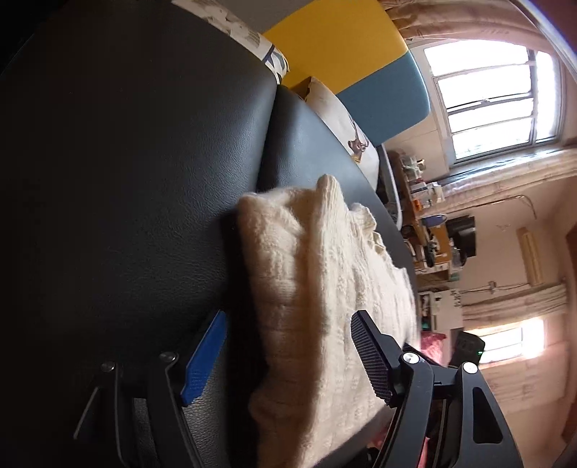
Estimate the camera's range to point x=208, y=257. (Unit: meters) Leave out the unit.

0.123

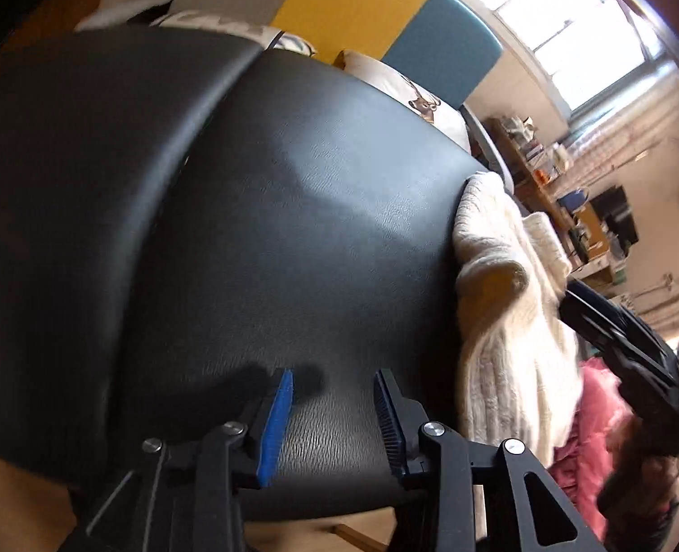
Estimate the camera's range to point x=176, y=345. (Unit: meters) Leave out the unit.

0.112

